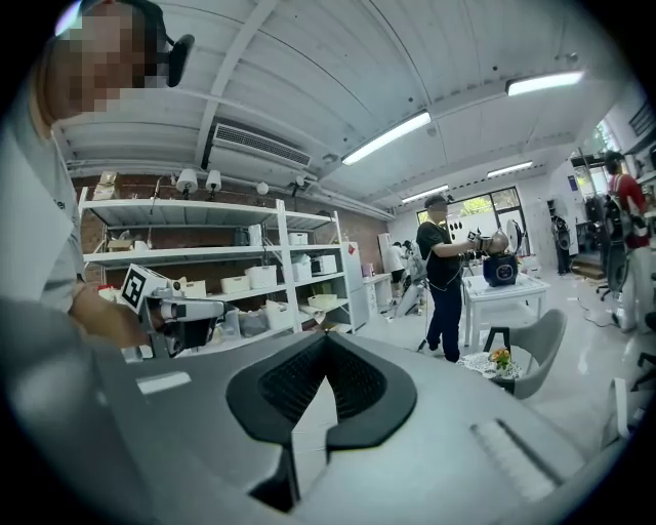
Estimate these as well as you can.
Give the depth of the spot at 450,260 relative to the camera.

In camera coordinates, the spot at 450,260 has a depth of 108.3 cm.

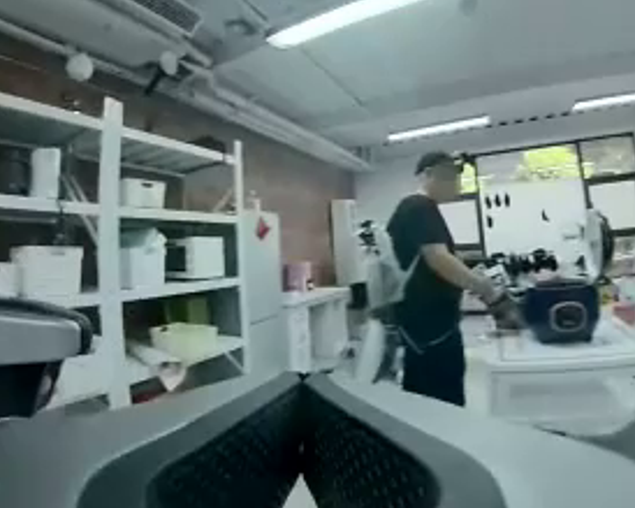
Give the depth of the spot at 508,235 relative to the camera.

In camera coordinates, the spot at 508,235 has a depth of 461.5 cm.

